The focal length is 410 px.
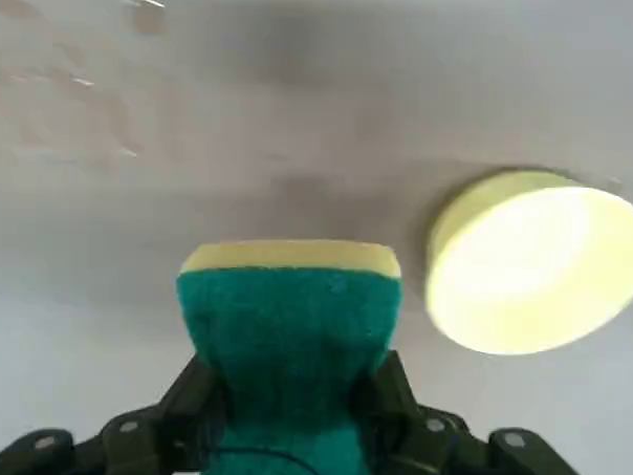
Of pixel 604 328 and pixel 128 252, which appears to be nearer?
pixel 128 252

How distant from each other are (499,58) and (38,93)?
23.0 cm

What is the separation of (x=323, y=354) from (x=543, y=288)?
0.659 feet

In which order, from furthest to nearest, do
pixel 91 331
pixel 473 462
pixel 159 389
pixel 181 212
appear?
1. pixel 159 389
2. pixel 91 331
3. pixel 181 212
4. pixel 473 462

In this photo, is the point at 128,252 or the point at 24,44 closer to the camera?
the point at 24,44

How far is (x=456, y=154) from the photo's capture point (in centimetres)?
22.6

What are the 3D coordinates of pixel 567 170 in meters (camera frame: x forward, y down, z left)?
(0.232, -0.039, -0.146)

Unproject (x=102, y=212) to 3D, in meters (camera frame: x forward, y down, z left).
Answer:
(0.243, -0.015, 0.128)

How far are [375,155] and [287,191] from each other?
5.4cm

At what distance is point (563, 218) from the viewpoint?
24.1 centimetres

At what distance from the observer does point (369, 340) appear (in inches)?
4.47

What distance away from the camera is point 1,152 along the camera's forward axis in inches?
8.71

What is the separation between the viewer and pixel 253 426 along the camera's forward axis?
12.4 cm

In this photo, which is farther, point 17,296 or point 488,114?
point 17,296

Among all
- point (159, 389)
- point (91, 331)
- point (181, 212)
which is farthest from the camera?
point (159, 389)

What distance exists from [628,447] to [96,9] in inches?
22.47

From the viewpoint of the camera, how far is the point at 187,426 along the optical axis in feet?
0.34

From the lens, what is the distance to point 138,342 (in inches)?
12.05

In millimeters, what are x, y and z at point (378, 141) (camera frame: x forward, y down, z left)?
(221, -53, -34)

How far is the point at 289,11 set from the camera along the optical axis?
18.5 centimetres

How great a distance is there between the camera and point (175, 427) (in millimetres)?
104

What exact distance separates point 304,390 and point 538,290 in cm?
20.1

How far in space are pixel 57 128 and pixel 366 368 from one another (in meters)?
0.20
